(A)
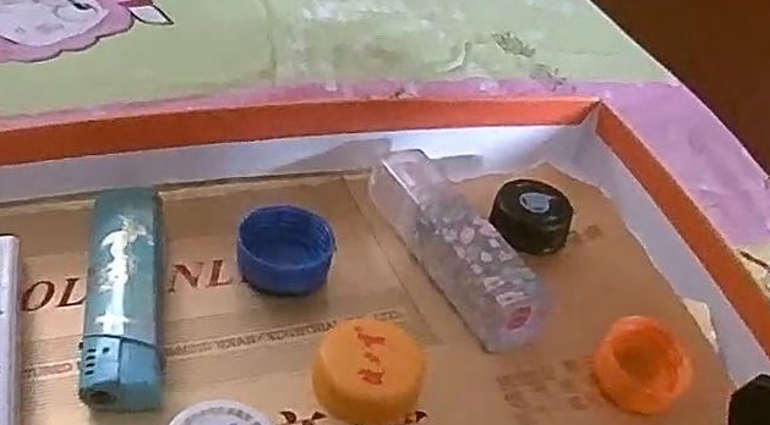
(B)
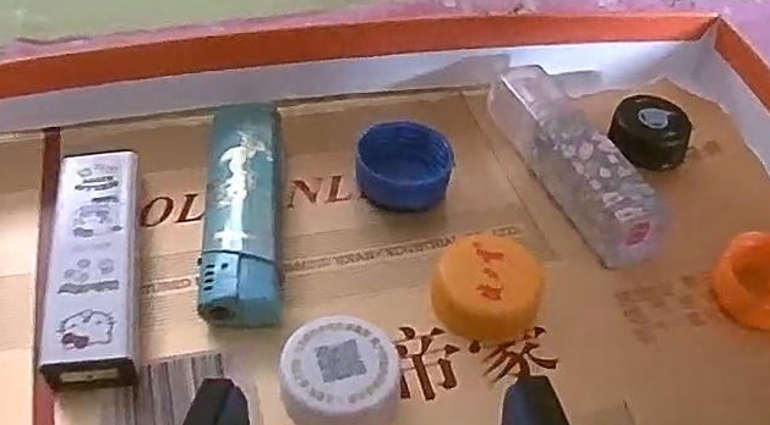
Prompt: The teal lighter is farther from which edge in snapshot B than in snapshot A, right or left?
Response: left

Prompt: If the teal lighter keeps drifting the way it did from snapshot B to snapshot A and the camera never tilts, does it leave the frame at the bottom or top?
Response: bottom

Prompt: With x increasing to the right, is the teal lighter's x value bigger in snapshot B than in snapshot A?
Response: yes

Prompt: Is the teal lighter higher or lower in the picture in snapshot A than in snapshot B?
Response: lower

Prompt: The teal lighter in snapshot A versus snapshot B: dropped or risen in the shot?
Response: dropped

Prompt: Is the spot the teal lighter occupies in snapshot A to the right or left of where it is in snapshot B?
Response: left

